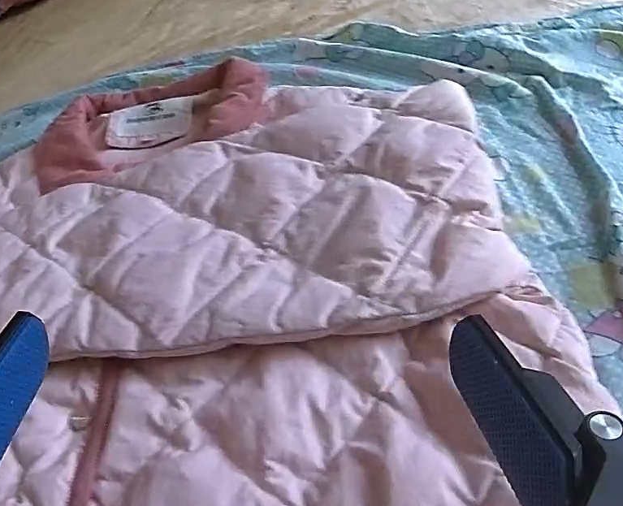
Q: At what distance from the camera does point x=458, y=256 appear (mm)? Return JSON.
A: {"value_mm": 264}
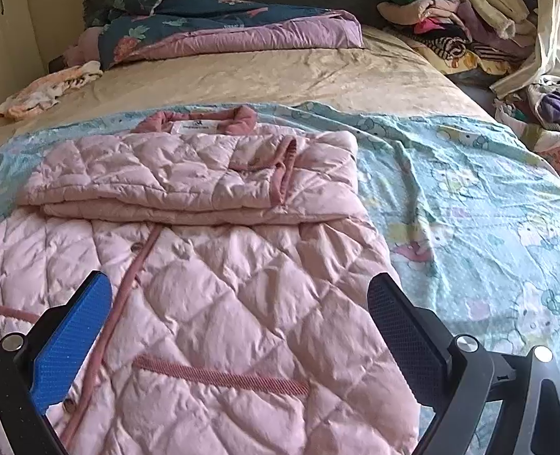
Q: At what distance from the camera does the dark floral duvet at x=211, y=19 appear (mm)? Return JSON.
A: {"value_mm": 1186}
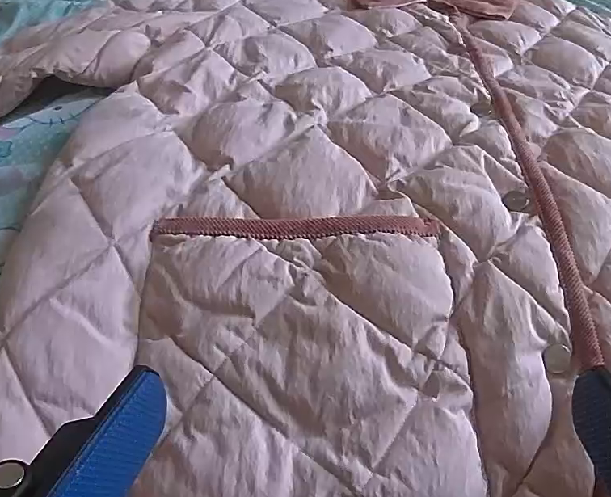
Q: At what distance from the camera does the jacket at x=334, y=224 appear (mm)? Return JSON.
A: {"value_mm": 247}
